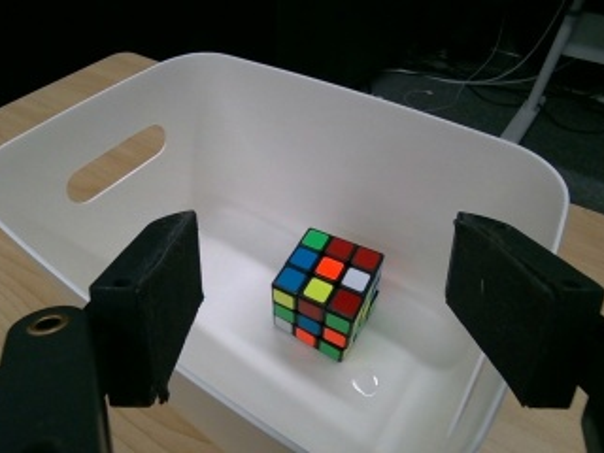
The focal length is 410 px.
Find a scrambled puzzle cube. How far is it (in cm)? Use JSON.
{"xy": [323, 285], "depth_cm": 25.7}
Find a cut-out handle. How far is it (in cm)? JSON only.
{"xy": [108, 168], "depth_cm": 44.1}
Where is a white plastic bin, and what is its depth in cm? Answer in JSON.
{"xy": [293, 155], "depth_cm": 30.4}
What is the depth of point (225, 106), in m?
0.311
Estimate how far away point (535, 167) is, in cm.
20.2
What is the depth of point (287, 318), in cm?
28.1
